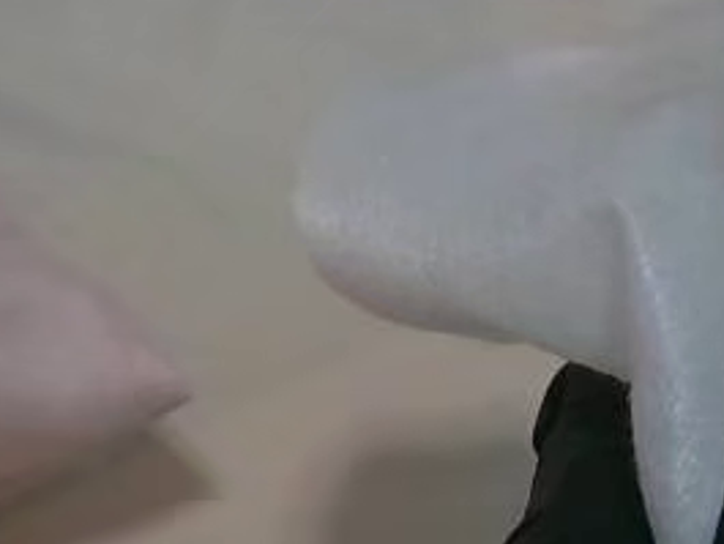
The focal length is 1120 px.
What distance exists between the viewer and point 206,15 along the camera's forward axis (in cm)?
32.3

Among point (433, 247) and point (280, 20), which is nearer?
point (433, 247)

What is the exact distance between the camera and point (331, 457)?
0.802 feet

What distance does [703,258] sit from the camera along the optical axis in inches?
3.16

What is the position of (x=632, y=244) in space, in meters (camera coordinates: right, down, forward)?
(0.020, -0.002, 0.079)

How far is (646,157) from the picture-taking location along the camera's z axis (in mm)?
89

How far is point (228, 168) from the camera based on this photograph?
0.957 feet

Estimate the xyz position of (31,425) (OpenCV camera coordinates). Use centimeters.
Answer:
(-5.5, 2.6, 19.9)

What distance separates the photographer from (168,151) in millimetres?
297

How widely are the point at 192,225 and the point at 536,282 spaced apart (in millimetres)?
204

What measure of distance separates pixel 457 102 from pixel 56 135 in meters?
0.216

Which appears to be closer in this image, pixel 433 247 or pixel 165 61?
pixel 433 247

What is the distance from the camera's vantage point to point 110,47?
319 mm

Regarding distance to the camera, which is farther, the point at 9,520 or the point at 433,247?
the point at 9,520

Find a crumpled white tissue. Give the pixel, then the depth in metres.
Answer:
(580,192), 0.086 metres

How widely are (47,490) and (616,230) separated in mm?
195

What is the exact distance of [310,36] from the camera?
0.315m

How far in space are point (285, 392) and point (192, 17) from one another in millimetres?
124
